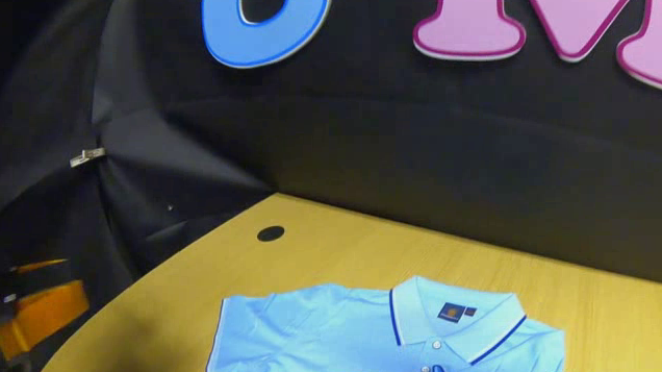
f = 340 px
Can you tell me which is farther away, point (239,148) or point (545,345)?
point (239,148)
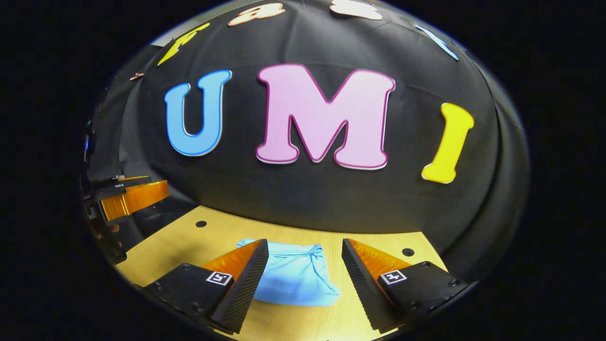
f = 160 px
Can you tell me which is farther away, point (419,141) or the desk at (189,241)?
the desk at (189,241)
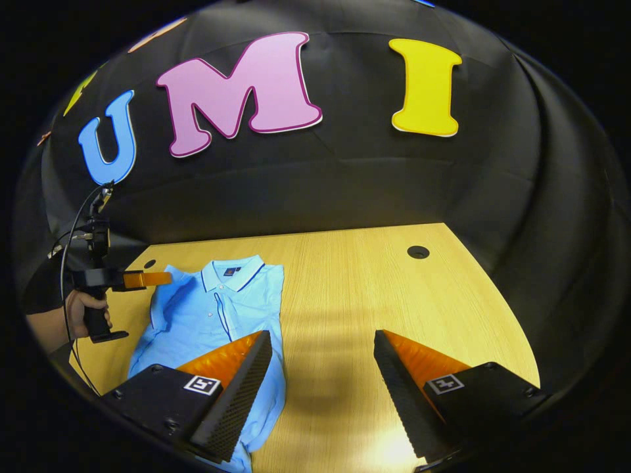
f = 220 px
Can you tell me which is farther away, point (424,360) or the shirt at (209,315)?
the shirt at (209,315)
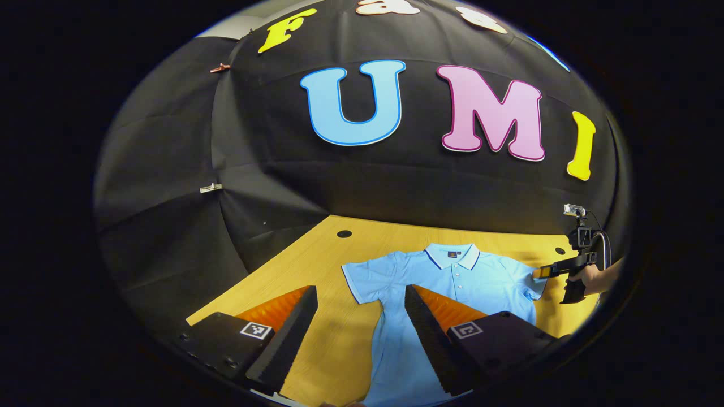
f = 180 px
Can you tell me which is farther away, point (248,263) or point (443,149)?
point (248,263)
